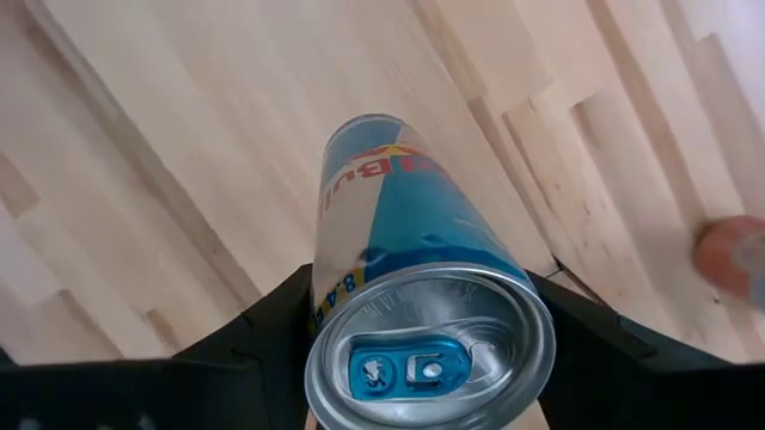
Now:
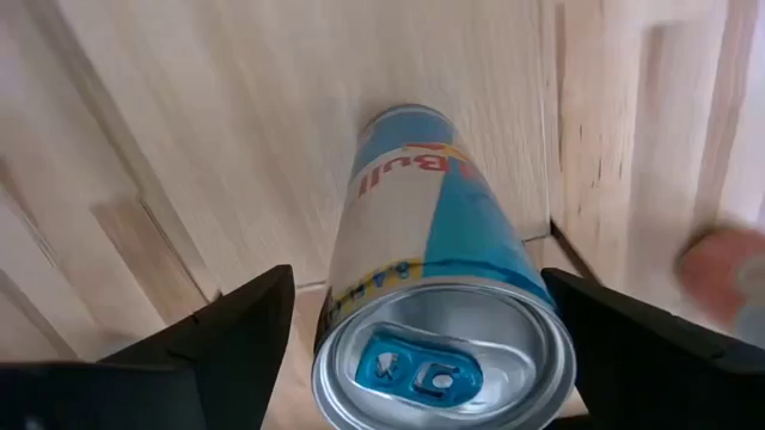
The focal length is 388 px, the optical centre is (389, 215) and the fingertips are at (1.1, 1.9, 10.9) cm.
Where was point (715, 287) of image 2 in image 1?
[728, 272]
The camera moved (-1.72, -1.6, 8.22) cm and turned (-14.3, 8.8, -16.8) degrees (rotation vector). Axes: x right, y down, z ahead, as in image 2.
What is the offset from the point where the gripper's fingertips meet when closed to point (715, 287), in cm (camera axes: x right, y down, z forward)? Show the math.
Match in image 1: (728, 272)
Lens distortion: small
Without the rotation = (728, 272) rotated by (14.3, -8.8, 16.8) degrees = (614, 250)
Shift in x = 614 - 715 = -101 px
Pixels from centre = 614 - 389 = 225 px
Depth = (focal length · move right - pixels from centre · move ahead) / shift = (388 · (-1.72) - 225 · 8.22) / (-101) = (-667.36 - 1849.5) / (-101) = -2516.86 / (-101) = 24.9 cm
Right of the camera ≈ 21.2 cm
Down from the camera ≈ 4.7 cm
From the fingertips = (right, down, depth) - fingertips = (21.2, 4.7, 24.9) - (1.1, 1.9, 10.9) = (20.1, 2.8, 14.0) cm
If I closed now, would that point be between the fingertips? no
